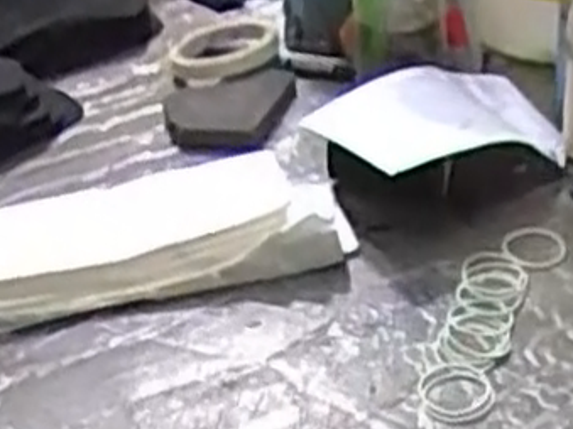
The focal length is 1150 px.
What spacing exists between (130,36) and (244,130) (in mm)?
182

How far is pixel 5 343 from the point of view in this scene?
72.7cm

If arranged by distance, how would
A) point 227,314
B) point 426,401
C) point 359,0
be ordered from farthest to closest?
point 359,0 → point 227,314 → point 426,401

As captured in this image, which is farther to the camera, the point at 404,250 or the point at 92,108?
the point at 92,108

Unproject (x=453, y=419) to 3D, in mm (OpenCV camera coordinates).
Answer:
(96, 117, 652)

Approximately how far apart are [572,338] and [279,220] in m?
0.20

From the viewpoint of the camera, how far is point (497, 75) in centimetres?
89.9

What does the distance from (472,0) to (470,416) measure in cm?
41.3

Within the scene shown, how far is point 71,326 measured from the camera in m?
0.74

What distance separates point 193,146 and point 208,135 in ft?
0.05

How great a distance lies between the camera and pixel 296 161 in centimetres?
88.3

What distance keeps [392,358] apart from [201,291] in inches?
5.50

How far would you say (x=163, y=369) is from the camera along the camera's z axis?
705 millimetres

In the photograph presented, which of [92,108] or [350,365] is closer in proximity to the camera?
[350,365]

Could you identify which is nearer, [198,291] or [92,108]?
[198,291]

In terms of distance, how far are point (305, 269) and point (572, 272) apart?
17.4 centimetres

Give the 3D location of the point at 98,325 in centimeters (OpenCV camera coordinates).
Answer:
(-11.8, 7.0, 73.7)

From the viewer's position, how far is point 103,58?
1.00 metres

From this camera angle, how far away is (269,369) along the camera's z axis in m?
0.70

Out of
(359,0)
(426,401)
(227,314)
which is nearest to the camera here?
(426,401)

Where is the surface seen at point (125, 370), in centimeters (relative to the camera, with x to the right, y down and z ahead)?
(-9.7, 9.5, 70.6)

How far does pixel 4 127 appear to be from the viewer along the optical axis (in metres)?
0.90

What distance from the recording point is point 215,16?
1.06 metres
